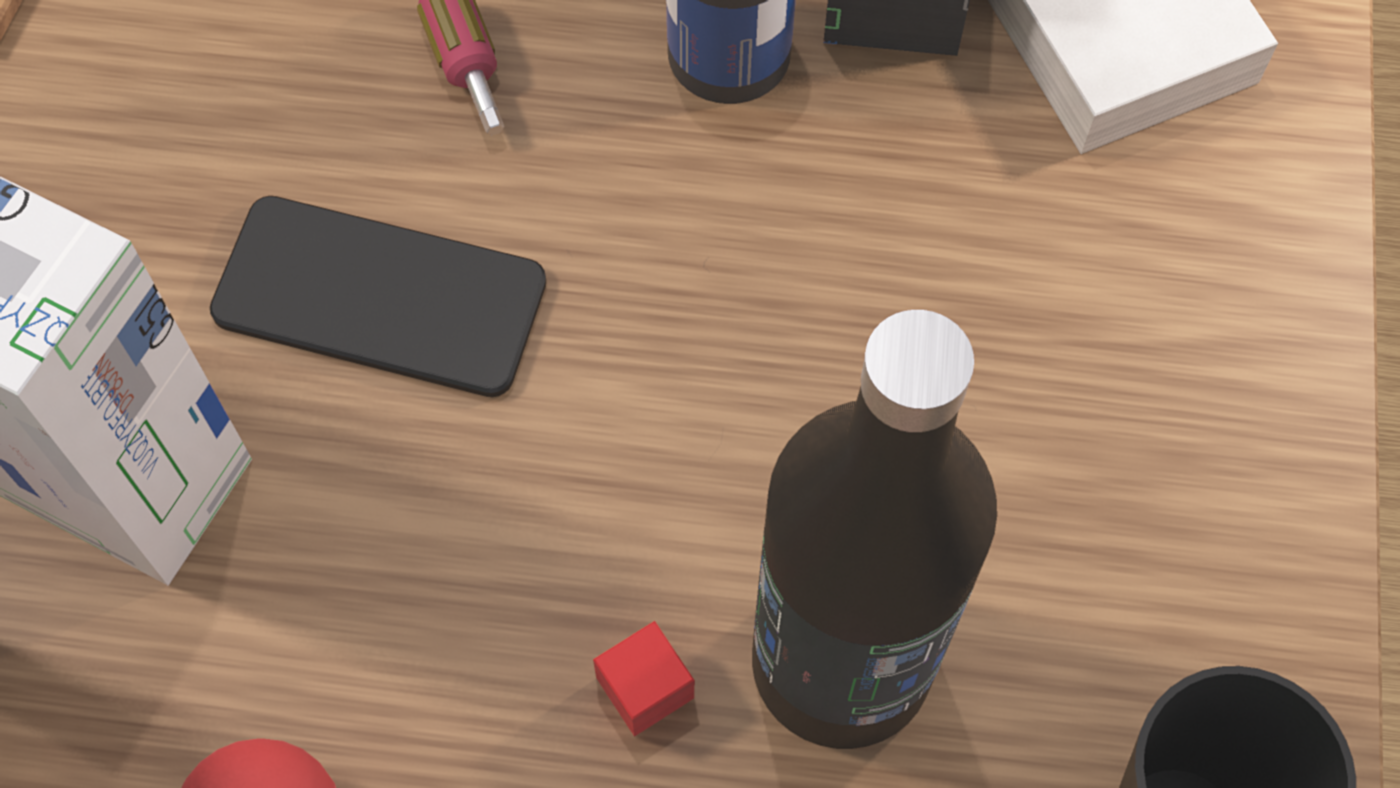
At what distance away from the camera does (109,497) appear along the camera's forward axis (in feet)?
2.42

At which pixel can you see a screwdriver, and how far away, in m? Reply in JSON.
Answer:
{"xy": [463, 52], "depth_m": 0.904}

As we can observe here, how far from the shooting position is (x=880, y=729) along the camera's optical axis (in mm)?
779

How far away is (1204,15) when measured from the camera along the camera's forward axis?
2.963 ft

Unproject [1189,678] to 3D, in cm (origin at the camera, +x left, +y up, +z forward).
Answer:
(-17.6, -10.2, 70.3)

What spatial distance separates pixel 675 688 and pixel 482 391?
0.17 m

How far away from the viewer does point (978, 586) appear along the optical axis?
828 mm

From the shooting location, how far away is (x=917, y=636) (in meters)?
0.66

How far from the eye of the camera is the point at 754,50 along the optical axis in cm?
88.6

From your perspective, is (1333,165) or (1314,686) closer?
(1314,686)

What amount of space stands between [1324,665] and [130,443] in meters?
0.49

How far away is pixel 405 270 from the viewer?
2.882 feet

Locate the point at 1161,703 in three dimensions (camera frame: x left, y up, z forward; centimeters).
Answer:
(-16.5, -11.1, 69.9)

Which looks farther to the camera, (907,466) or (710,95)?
(710,95)

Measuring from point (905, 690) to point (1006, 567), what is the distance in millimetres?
120

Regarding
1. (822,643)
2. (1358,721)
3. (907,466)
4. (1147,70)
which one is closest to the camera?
(907,466)

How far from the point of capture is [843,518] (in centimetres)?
60.7

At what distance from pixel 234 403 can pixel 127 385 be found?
0.15 m

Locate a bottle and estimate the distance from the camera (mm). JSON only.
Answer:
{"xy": [873, 542], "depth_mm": 608}
